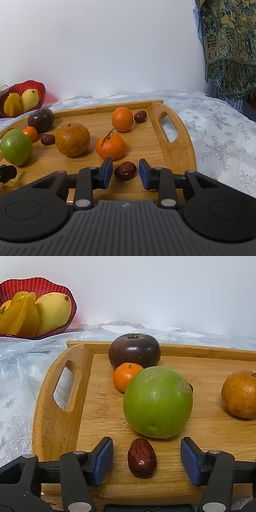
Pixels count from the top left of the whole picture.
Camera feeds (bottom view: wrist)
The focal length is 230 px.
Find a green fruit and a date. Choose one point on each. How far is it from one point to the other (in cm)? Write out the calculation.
Green fruit: at (158, 401), depth ≈ 16.9 cm
Date: at (141, 461), depth ≈ 15.1 cm
Offset in the image plane ≈ 4.2 cm
Depth offset = 16.9 - 15.1 = 1.8 cm
Distance = sqrt(offset in the image plane^2 + depth offset^2) = sqrt(4.2^2 + 1.8^2) = 4.6 cm
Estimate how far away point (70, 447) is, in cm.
17.2
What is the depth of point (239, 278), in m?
0.594
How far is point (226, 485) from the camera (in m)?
0.073
